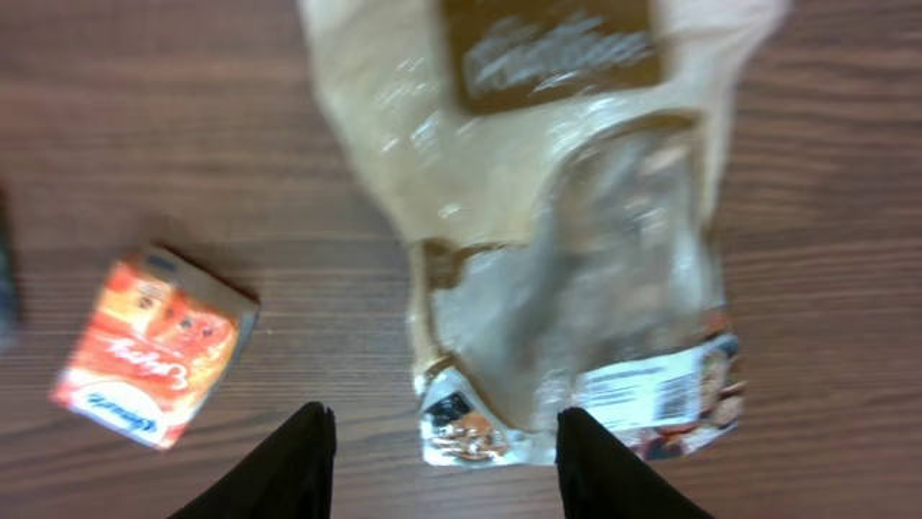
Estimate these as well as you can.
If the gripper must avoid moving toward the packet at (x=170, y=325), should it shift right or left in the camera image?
Right.
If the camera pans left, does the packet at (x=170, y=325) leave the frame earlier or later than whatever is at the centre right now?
Later.
